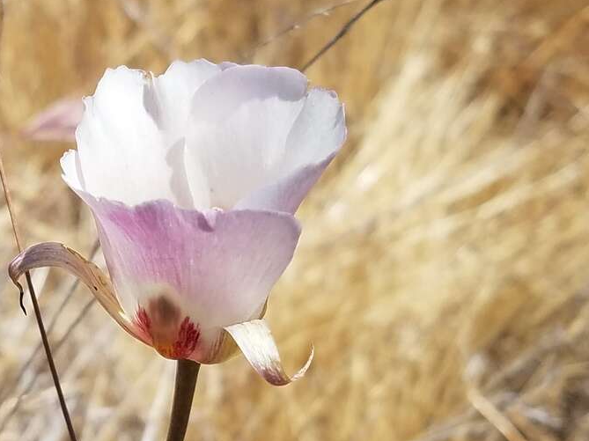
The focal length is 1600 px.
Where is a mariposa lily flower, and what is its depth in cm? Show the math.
Pixel: (196, 200)
Edge pixels: (153, 348), (236, 62)
Size in the image = √((236 - 153)² + (348 - 62)²) = 298 px
Real size ≈ 4.7 cm
Distance from the camera = focal length × real size / size in the image = 1600 × 4.7 / 298 = 25.2 cm
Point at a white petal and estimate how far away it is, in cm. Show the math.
Pixel: (195, 258)
Edge pixels: (100, 245), (283, 270)
Size in the image = √((283 - 100)² + (270 - 245)²) = 185 px
Real size ≈ 2.8 cm
Distance from the camera = focal length × real size / size in the image = 1600 × 2.8 / 185 = 24.2 cm
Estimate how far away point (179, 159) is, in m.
0.270
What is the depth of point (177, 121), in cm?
26.8
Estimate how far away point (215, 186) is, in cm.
27.3
